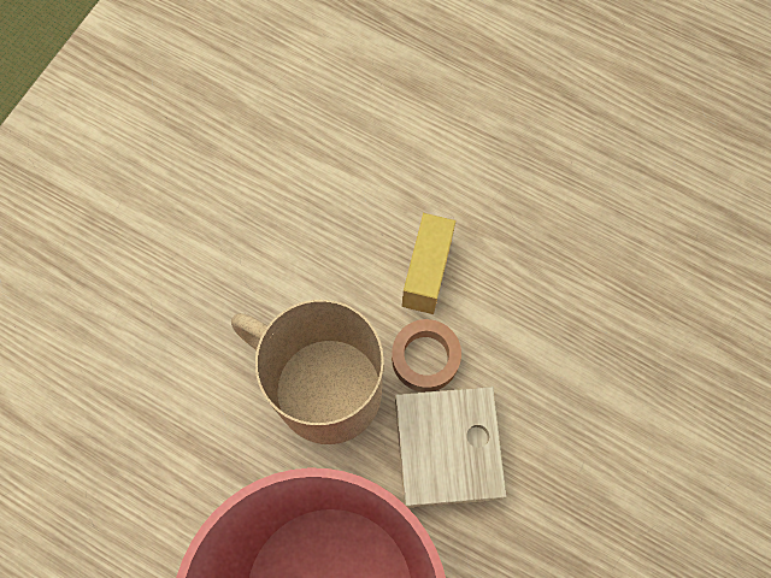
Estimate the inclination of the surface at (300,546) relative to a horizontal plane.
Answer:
approximately 0 degrees
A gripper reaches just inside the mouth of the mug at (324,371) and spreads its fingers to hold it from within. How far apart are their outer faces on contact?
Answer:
approximately 0.074 meters
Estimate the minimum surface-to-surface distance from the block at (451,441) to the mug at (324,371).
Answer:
approximately 0.010 meters
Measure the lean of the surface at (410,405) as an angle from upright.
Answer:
approximately 90 degrees
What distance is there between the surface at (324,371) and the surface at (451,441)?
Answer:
approximately 0.104 meters
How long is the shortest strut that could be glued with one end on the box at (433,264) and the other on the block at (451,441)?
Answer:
approximately 0.061 meters
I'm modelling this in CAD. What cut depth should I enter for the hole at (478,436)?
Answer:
approximately 0.011 meters
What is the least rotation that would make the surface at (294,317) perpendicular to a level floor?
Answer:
approximately 0 degrees
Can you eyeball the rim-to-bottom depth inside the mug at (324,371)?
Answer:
approximately 0.097 meters
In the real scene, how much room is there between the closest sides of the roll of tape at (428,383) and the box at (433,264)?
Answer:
approximately 0.009 meters
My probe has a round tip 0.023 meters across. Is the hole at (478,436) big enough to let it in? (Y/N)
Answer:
N
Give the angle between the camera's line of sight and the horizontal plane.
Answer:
approximately 73 degrees
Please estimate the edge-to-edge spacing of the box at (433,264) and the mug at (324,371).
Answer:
approximately 0.043 meters
